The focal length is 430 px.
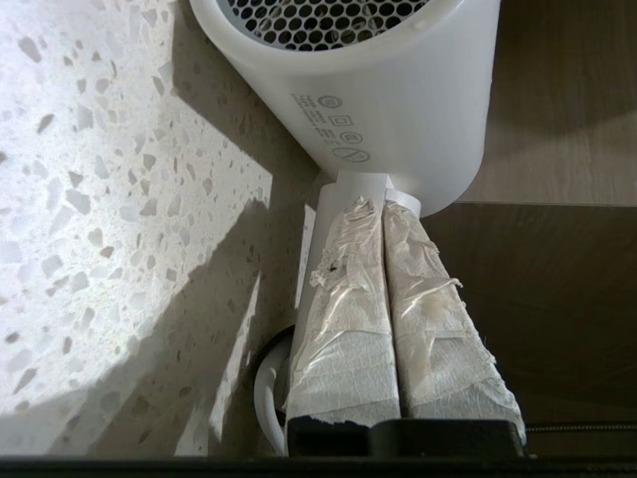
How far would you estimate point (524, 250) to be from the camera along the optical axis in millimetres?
274

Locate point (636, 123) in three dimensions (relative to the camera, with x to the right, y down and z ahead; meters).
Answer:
(0.177, -0.064, 0.228)

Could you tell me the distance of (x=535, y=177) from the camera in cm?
23.3

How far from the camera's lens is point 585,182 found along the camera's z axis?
0.226 m

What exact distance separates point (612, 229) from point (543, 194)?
0.159ft

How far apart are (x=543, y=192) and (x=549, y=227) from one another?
2.7 centimetres

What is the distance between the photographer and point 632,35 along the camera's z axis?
0.247 meters

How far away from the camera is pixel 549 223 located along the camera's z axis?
0.795ft

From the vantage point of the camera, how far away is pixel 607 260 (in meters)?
0.264

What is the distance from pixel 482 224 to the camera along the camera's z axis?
0.256m

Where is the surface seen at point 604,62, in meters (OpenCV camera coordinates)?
(0.171, -0.106, 0.246)

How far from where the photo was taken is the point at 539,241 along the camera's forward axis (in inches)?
10.25

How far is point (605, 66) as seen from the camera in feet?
0.804

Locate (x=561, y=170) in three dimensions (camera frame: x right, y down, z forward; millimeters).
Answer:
(135, -38, 231)
